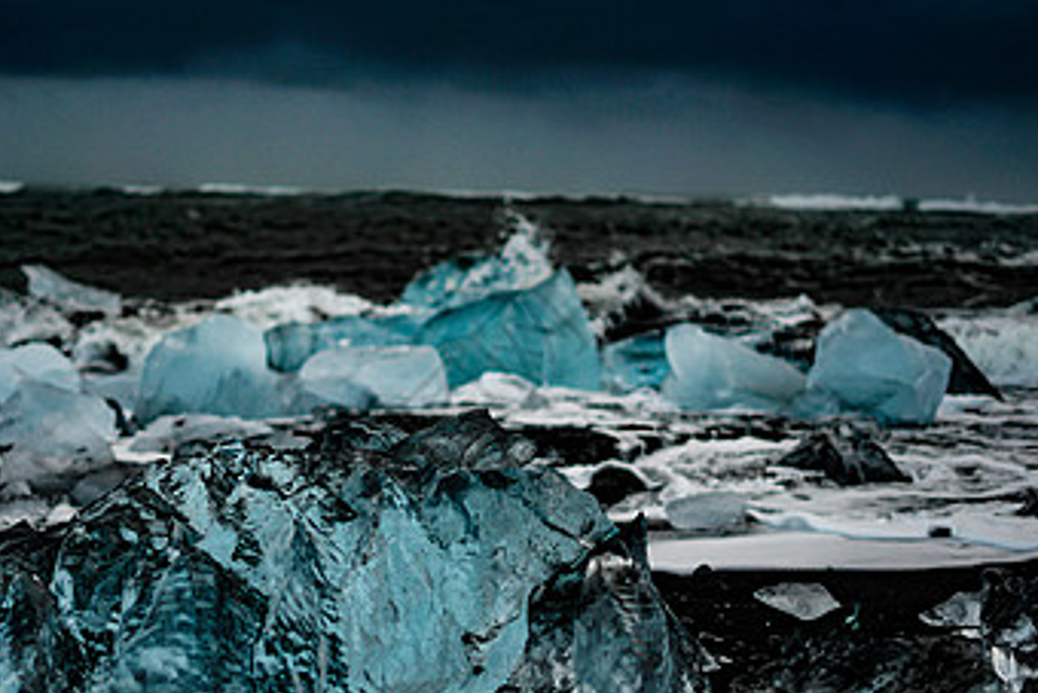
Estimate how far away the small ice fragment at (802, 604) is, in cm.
302.5
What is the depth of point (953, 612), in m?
2.930
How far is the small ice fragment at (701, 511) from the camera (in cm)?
386.3
